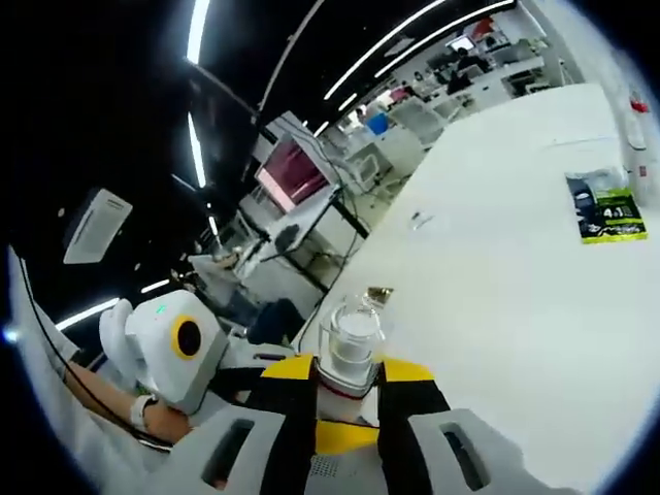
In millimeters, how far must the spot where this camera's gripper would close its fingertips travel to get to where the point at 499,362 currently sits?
147

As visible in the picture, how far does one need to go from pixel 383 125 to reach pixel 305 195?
2396 mm

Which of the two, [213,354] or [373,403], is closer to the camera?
[213,354]

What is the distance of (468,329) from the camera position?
0.21 meters

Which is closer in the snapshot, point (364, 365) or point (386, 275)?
point (364, 365)

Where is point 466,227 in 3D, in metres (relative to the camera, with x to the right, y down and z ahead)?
(0.206, -0.052, 0.322)

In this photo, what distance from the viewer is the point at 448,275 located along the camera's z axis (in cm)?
28.6

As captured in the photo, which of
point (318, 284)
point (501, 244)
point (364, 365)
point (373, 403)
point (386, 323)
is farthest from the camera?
point (318, 284)

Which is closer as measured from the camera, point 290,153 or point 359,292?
point 359,292

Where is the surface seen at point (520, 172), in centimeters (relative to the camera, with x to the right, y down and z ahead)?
(33.6, -16.3, 28.9)

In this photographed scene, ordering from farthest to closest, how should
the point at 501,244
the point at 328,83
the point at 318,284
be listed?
the point at 328,83, the point at 318,284, the point at 501,244

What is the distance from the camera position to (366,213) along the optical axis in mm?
2803

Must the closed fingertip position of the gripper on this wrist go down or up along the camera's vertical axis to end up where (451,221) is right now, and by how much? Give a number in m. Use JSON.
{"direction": "up", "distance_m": 0.124}

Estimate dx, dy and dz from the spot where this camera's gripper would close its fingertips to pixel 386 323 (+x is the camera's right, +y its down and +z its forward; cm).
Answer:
(5.2, 4.1, 18.3)

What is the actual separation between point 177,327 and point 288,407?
3.30 inches

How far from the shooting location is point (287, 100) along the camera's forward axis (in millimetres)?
3617

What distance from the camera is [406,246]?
1.354 ft

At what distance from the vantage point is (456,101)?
1.61m

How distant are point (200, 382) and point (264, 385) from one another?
7.7 cm

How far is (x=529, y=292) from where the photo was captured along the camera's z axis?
6.75 inches

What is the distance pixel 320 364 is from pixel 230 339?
106mm

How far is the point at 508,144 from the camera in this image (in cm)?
36.9

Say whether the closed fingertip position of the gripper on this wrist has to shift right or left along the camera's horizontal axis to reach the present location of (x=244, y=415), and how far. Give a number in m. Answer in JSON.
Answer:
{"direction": "left", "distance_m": 0.041}

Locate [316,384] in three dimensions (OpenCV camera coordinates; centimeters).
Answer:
(-1.2, 5.5, 8.4)

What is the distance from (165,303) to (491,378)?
26.6cm

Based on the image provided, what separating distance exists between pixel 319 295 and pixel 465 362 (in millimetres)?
1708

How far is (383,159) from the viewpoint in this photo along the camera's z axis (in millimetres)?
2794
